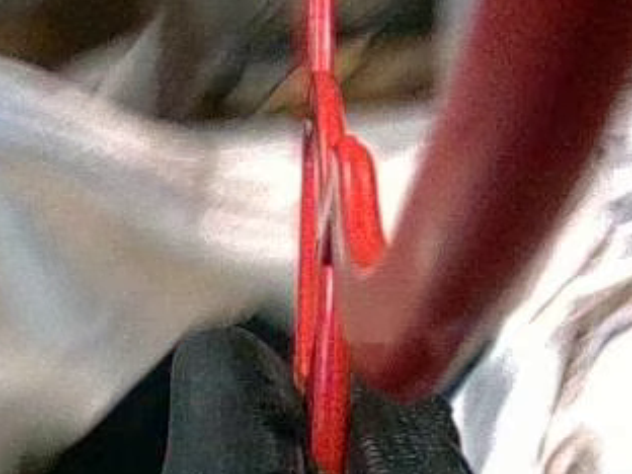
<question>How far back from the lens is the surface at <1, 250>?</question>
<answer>23.6 cm</answer>
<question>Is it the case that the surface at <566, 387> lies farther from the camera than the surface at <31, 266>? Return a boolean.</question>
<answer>True</answer>
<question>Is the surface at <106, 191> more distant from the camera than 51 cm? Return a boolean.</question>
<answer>False</answer>
